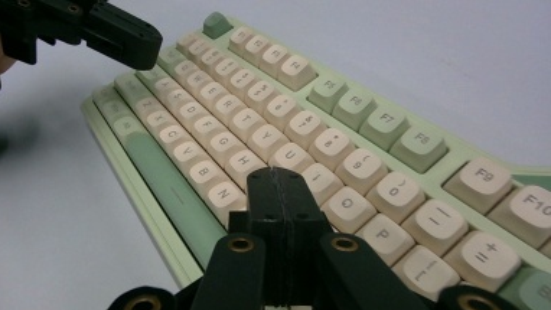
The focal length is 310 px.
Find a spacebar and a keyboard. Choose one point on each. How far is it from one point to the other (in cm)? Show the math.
Spacebar: pixel (199, 227), depth ≈ 14.5 cm
Keyboard: pixel (237, 108), depth ≈ 18.6 cm
Difference across the image ≈ 6.5 cm
Depth difference = 18.6 − 14.5 = 4.1 cm
Distance = √(difference across the image² + depth difference²) = √(6.5² + 4.1²) = 7.7 cm
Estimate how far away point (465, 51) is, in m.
0.23
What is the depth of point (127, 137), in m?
0.19
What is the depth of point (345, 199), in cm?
13.6
